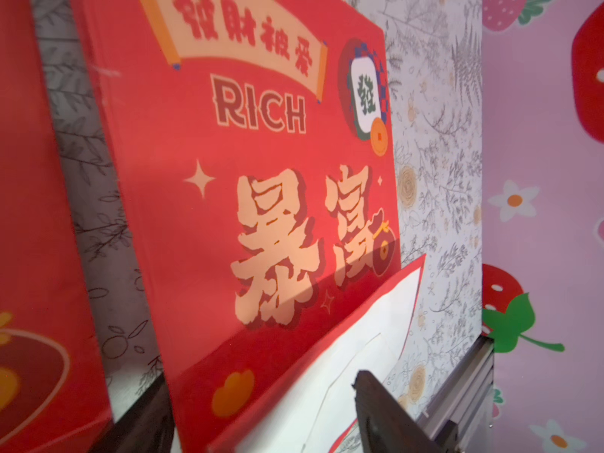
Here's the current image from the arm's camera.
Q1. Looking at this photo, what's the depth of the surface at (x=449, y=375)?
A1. 356 millimetres

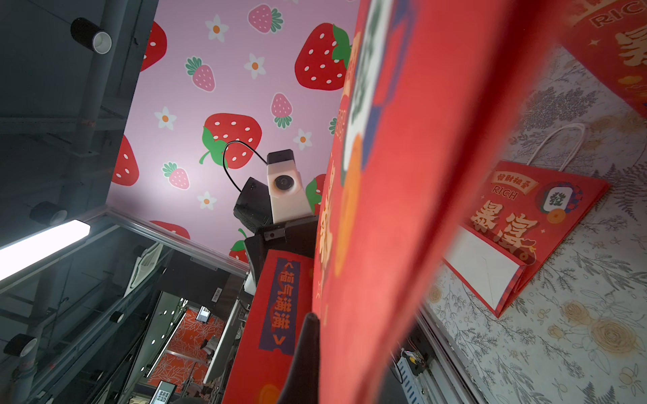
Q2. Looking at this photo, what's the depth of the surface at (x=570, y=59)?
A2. 500 millimetres

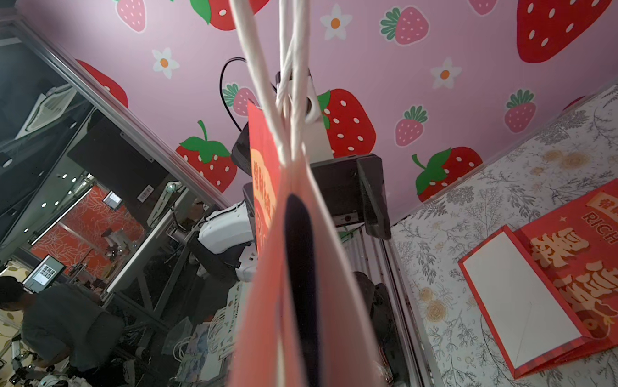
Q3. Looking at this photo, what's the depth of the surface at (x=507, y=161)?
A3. 701 millimetres

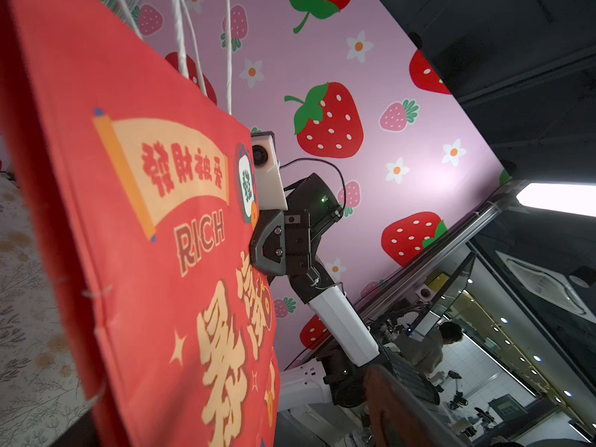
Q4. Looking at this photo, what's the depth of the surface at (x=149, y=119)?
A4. 64 millimetres

